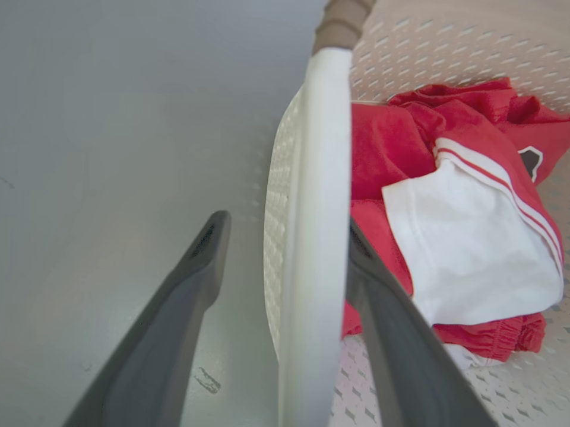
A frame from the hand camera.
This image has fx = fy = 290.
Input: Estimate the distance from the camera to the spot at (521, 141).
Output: 0.188 m
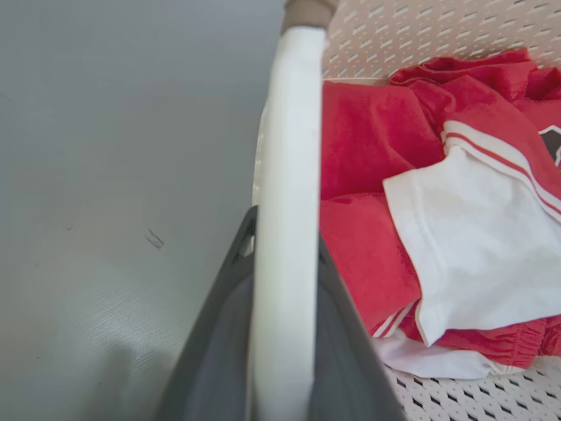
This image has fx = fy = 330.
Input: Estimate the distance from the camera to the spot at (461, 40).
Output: 0.163 m
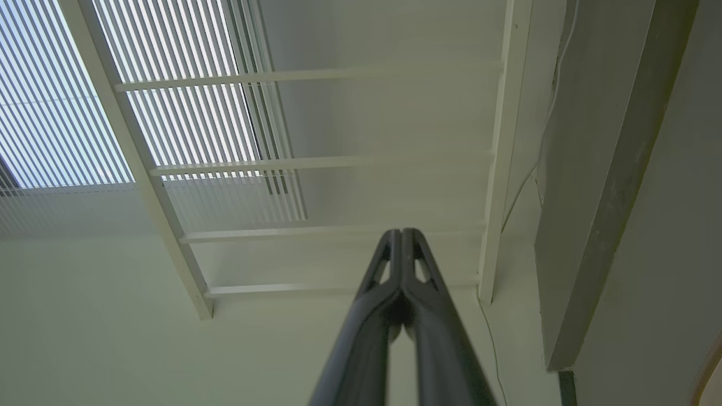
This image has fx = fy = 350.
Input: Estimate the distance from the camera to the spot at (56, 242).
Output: 1.278 m
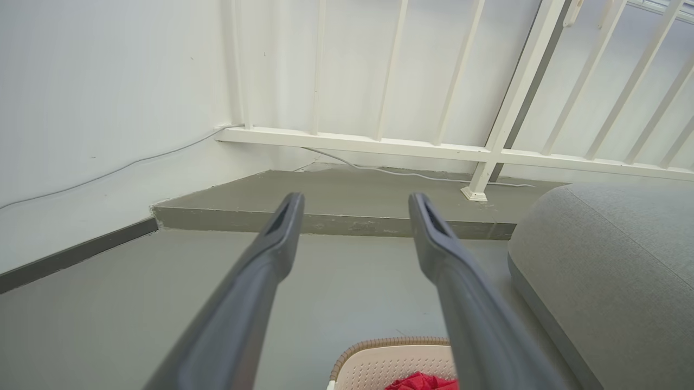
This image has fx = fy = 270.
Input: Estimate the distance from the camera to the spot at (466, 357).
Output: 0.061 m
